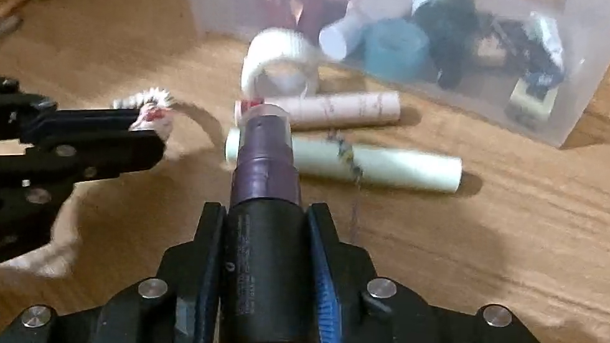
Operator: Looking from the camera, where would a wedge on the white tape roll located at (281, 63) stop it from drifting sideways into the pale green tube located at (384, 167), left or right?
Robot: Right.
Operator: From the camera's view, would pushing the white tape roll located at (281, 63) on its right side make it slide toward the pale green tube located at (384, 167)?
Robot: No.
